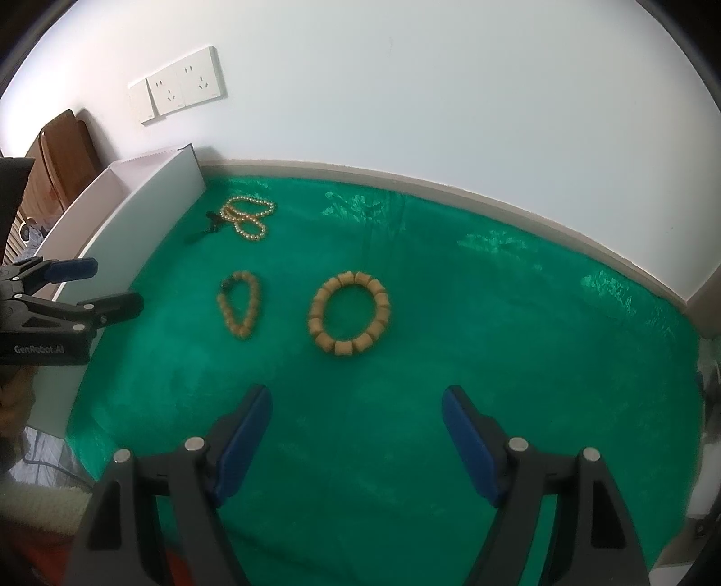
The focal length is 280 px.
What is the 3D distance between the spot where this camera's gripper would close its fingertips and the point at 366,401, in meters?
0.112

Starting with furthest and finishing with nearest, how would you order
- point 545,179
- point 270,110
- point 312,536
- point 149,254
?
point 149,254 > point 270,110 > point 545,179 > point 312,536

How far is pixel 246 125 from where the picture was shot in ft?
1.032

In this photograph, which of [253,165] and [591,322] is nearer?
[591,322]

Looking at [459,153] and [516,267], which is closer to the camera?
[459,153]

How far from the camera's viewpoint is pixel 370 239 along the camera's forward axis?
0.327 m

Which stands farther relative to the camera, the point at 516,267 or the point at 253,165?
the point at 253,165

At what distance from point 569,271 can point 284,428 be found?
0.393 metres

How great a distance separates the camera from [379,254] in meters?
0.315

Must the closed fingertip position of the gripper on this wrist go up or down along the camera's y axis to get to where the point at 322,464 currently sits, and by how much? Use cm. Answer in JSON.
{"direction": "down", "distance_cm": 9.3}

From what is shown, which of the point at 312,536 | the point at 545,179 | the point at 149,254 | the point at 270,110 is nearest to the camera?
the point at 312,536

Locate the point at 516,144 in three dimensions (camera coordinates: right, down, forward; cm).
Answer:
(18.3, -18.9, 23.5)

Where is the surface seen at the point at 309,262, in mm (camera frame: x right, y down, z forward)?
(-55, -54, 311)

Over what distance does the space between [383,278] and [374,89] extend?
0.734 ft

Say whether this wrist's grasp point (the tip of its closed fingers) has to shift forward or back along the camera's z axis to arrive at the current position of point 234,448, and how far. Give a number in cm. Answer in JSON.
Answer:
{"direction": "back", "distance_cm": 5.8}

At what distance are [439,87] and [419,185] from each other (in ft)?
0.435

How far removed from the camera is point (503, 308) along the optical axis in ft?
0.912

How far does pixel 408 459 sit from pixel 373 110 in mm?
366

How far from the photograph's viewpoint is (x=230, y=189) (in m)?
0.388

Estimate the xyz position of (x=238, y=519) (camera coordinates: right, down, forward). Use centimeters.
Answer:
(-10.4, 18.4, 17.2)

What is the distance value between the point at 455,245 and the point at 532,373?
0.176m

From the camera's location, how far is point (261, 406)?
0.098 m

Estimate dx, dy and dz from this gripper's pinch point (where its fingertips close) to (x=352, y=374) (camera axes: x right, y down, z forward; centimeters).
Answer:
(-0.6, 2.3, 11.6)

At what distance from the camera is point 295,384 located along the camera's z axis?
23.9 centimetres

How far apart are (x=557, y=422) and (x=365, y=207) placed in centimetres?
34.2

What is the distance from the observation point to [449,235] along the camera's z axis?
323 millimetres

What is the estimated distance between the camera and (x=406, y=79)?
0.718 feet
